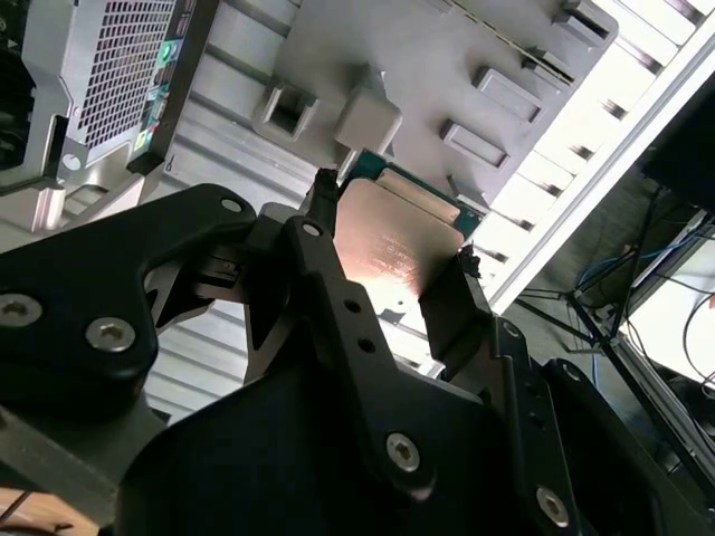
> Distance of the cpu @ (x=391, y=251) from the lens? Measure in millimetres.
Approximately 144 mm.
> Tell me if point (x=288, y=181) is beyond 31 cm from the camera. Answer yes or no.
Yes.
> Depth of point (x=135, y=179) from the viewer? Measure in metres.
Approximately 0.328 m.
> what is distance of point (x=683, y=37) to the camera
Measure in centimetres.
Approximately 33.5 cm.
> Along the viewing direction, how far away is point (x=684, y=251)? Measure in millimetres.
Approximately 1233 mm.
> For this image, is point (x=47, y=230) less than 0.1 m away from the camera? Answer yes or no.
No.
